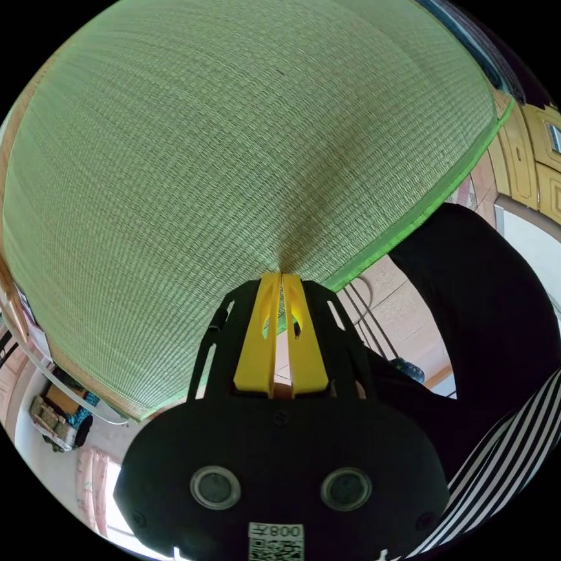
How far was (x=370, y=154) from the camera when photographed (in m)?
0.110

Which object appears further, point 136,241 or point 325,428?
point 136,241

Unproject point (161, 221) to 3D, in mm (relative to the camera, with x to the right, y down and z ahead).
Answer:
(-107, -53, 136)

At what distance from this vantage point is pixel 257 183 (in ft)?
0.412

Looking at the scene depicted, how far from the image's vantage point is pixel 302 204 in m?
0.134

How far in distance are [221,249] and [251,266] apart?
0.031 m

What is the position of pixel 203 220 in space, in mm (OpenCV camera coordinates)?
(-64, -50, 138)

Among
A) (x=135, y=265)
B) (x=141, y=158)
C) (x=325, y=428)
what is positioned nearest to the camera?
(x=325, y=428)

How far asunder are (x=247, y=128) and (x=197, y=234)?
9.4 centimetres

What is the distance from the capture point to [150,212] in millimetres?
131

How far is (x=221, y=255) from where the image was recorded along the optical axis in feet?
0.508

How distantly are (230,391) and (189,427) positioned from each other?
0.021 metres

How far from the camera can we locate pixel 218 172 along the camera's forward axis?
0.120 metres

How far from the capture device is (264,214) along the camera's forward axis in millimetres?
137

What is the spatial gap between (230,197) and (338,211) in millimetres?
87

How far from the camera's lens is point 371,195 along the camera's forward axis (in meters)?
0.127

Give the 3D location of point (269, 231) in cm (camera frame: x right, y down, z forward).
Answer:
(-0.9, -4.0, 14.4)

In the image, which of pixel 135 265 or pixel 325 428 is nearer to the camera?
pixel 325 428

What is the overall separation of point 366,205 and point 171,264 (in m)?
0.184

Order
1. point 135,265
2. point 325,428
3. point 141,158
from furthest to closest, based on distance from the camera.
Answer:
point 135,265
point 141,158
point 325,428

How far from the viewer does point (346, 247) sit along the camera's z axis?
0.150 metres

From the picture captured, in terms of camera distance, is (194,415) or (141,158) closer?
(194,415)

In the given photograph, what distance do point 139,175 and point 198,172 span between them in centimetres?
6.2
